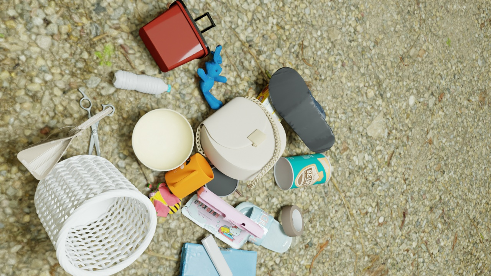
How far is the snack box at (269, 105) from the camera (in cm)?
103.5
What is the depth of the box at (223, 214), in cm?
92.3
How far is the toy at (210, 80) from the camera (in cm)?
93.9
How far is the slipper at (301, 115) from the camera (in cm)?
100.9
